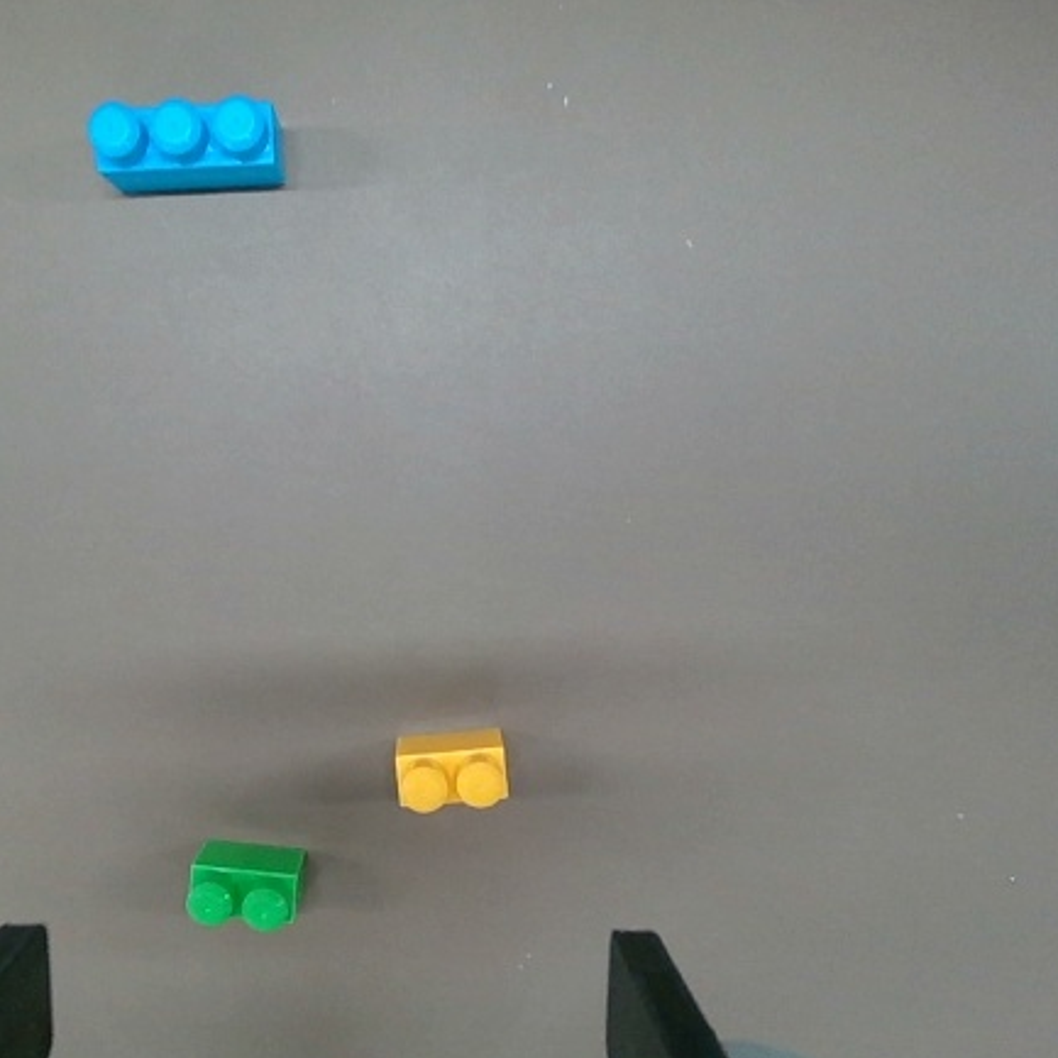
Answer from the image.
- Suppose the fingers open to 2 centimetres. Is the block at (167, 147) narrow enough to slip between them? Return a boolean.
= False
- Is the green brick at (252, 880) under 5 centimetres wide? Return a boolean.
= False
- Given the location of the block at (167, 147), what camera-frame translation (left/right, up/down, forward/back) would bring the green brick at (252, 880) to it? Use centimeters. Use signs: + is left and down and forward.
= [3.5, -38.6, -5.5]
